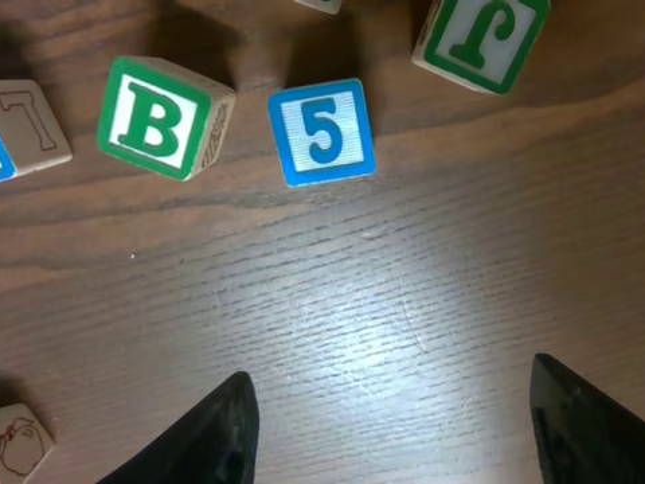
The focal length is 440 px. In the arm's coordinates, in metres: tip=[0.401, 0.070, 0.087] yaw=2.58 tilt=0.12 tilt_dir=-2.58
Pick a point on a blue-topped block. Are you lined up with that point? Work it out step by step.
Blue-topped block: at (320, 116)
Spot straight below the gripper: (369, 251)
Gap right in the picture ≈ -0.015 m
Gap up in the picture ≈ 0.056 m
Picture right, in the arm's axes = (cos(yaw), sin(yaw)) = (cos(2.58), sin(2.58)) = (-0.846, 0.533)
Picture up, in the arm's axes = (-sin(yaw), cos(yaw)) = (-0.533, -0.846)
Move = gap right × picture right + gap up × picture up = -0.015 × (-0.846, 0.533) + 0.056 × (-0.533, -0.846) = (-0.017, -0.055) m
New position = tip + move = (0.401, 0.070) + (-0.017, -0.055) = (0.384, 0.015) m
Distance to move = √((-0.017)² + (-0.055)²) = 0.058 m
Lined up (within 0.02 m)? 0.058 ≥ 0.02, so no
